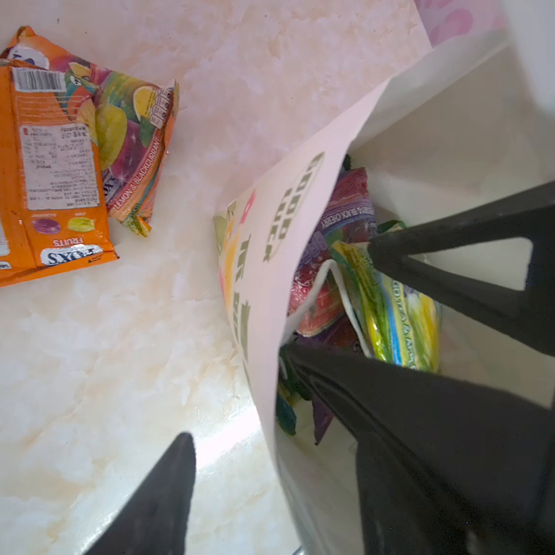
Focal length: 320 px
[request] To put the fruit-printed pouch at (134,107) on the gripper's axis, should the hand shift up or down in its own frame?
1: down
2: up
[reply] 2
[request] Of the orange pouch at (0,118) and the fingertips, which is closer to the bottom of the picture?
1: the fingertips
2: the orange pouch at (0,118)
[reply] 1
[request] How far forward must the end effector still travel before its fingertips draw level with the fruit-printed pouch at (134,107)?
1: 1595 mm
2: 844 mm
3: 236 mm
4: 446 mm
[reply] 3
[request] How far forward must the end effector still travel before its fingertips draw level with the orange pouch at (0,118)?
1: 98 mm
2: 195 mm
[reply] 2
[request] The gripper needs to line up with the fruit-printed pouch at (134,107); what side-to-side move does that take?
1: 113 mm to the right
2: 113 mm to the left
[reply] 2
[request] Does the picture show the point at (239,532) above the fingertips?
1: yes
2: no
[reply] 2
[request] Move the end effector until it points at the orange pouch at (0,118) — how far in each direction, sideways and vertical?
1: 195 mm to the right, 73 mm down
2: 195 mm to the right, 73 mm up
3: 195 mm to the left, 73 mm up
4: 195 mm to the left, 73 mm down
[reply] 3
